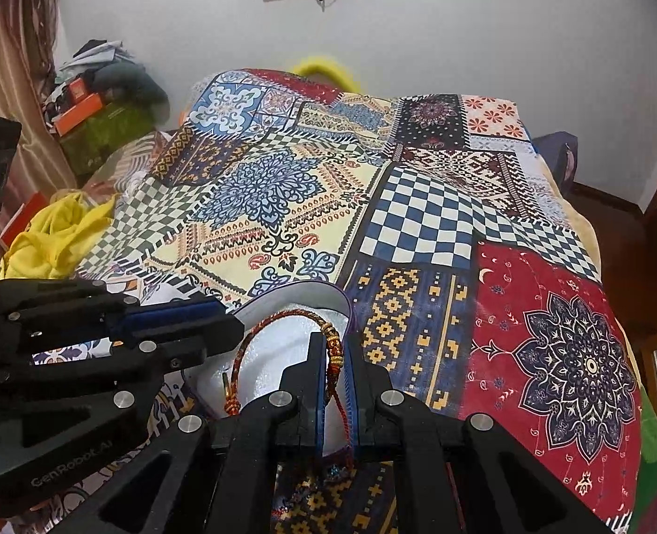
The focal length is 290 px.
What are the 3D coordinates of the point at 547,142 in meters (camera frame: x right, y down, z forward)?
(0.937, -0.535, 0.886)

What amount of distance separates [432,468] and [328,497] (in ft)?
0.293

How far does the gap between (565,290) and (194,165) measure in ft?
1.647

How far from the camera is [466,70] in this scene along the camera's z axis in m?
0.909

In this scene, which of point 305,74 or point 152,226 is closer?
point 152,226

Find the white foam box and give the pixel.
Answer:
[287,359]

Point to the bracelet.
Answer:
(287,329)

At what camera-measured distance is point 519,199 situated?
12.45 inches

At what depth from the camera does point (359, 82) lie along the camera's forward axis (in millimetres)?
1083

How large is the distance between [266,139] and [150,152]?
62.0 cm

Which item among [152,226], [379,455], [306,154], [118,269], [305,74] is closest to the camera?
[379,455]

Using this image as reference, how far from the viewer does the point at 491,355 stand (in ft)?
0.468

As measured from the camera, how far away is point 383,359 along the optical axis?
0.518 feet

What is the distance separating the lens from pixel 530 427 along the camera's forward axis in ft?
0.351

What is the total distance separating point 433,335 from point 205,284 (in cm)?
15.7

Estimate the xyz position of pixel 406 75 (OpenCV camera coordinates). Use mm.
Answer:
(331, -821, 1007)

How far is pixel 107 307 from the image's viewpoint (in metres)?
0.101

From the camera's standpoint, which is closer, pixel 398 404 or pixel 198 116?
pixel 398 404

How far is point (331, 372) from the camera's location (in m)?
0.114
